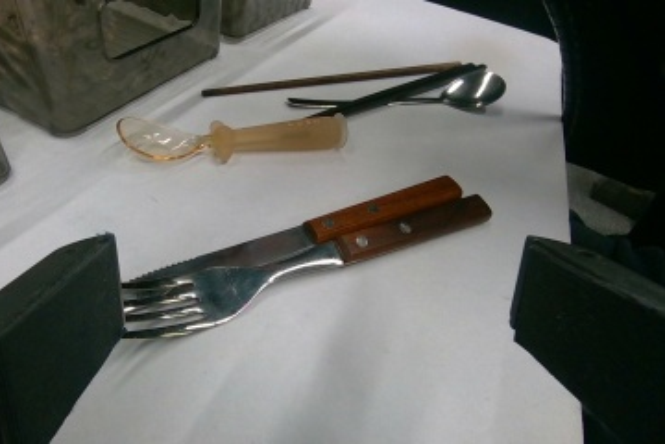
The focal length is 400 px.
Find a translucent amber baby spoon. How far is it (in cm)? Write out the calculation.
Position in the image: (157, 141)
Opposite edges: (122, 140), (346, 138)
Span in pixels = √((346 − 122)² + (140 − 138)²) = 224 px
Real span ≈ 12.8 cm
Distance = focal length × real span ÷ span in pixels = 400 × 12.8 ÷ 224 = 22.9 cm
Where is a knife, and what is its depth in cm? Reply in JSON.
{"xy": [259, 252], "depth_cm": 17.7}
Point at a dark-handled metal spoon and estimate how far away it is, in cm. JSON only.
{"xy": [475, 89], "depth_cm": 30.9}
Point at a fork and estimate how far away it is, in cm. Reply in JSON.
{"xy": [178, 306], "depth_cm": 15.4}
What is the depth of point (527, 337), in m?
0.079
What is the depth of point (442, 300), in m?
0.182
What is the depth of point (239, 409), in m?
0.136
